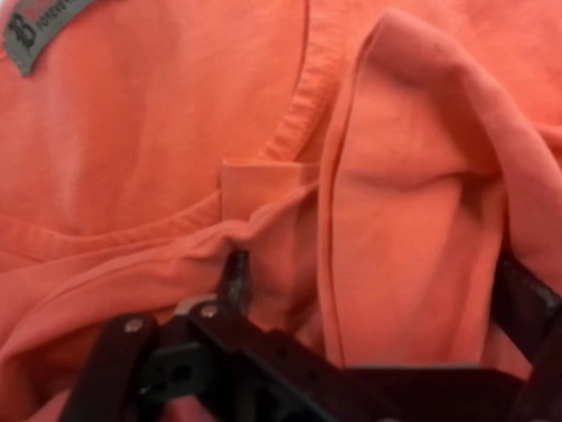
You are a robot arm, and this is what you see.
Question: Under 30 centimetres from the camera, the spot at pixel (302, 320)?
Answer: yes

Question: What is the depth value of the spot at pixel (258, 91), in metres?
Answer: Looks like 0.149 metres.

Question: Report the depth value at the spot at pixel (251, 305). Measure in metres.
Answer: 0.157 metres.

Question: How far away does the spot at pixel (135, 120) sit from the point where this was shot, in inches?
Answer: Looks like 6.2 inches.

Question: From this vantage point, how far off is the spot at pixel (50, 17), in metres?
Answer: That's 0.145 metres.

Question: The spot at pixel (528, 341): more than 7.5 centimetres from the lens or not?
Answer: yes

